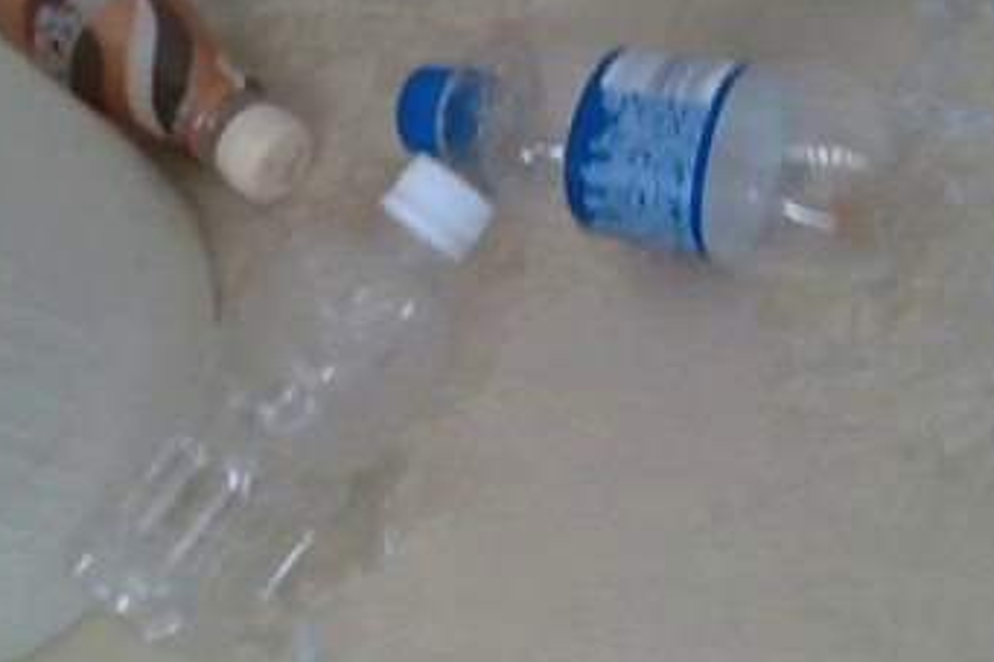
1. Would you disagree or agree with calling it a mistake to say the bottle at (x=333, y=351) is right of the gripper from the camera's view?
Agree
2. If you covered the half of the photo that doesn't show the bottle at (x=333, y=351), which half would stay visible, right or left?
Left
